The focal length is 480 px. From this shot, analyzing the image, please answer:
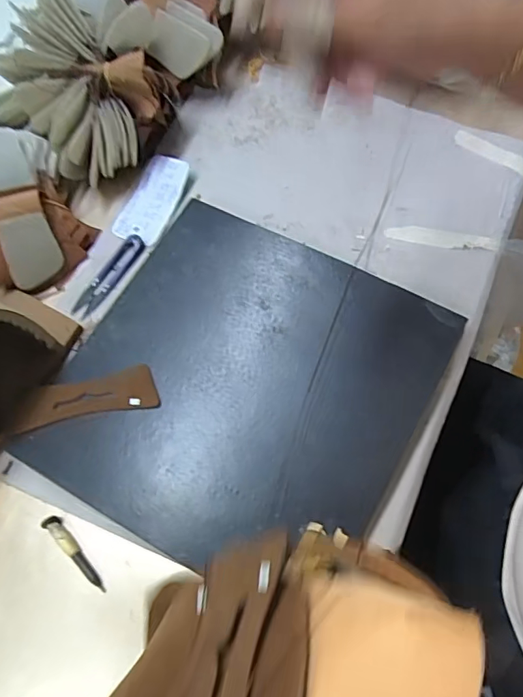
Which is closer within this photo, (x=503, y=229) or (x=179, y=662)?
(x=179, y=662)

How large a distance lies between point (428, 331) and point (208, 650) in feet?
1.029

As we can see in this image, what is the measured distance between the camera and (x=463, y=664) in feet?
0.623

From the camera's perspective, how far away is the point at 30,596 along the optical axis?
428 millimetres

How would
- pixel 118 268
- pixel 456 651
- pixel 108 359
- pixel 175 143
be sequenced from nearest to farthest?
1. pixel 456 651
2. pixel 108 359
3. pixel 118 268
4. pixel 175 143

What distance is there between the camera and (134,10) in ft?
1.735

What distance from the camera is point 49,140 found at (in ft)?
1.804

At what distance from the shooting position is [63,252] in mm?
527

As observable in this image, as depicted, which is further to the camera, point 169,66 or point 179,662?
point 169,66

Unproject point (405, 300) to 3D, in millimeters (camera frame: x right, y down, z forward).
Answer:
(136, -43, 446)

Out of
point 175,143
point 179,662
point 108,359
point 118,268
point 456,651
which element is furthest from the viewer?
point 175,143

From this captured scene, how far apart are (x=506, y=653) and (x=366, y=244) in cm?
39.2

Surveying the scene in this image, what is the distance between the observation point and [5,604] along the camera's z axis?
0.428 metres

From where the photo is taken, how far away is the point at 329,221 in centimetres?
51.9

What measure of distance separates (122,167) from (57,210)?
8.6 centimetres

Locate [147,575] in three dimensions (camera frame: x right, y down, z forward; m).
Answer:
(-0.097, 0.197, 0.417)

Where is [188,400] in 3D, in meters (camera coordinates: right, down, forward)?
(-0.062, 0.049, 0.443)

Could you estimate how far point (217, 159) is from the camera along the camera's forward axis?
0.568m

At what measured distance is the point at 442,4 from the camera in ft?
0.899

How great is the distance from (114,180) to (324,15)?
1.147 ft

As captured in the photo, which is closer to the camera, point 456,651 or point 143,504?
point 456,651

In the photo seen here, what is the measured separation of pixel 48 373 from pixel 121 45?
1.166ft

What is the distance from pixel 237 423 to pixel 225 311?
11.0cm
